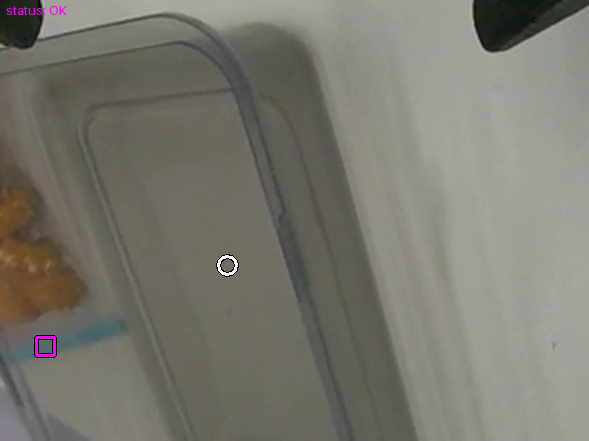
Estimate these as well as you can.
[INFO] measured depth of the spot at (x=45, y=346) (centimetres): 66.4
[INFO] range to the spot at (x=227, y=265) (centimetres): 49.1
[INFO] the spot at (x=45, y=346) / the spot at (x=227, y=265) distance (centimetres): 26.0
